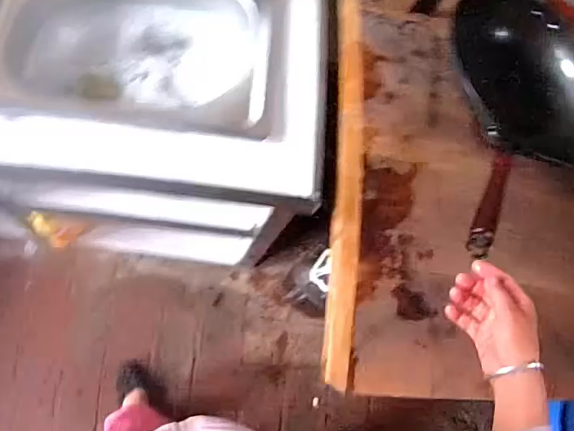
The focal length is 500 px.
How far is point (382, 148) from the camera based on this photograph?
74.3 centimetres

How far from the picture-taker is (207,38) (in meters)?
0.84

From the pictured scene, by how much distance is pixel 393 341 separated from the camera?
66.8 centimetres

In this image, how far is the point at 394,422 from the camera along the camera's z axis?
4.313ft

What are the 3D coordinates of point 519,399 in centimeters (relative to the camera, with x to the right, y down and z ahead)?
(21.8, 16.0, 40.3)

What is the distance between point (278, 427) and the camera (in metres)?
1.28

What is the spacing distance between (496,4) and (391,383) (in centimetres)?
66.2

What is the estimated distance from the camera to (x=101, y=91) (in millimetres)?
789

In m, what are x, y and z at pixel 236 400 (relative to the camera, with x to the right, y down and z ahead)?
(-0.126, 0.483, 1.252)

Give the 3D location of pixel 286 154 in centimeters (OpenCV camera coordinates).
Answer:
(0.0, -8.7, 71.4)

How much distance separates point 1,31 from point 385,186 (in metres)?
0.66

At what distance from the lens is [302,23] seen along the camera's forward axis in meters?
0.79

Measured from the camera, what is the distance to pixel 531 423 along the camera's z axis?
38.5 cm

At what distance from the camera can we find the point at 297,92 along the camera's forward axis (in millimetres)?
750
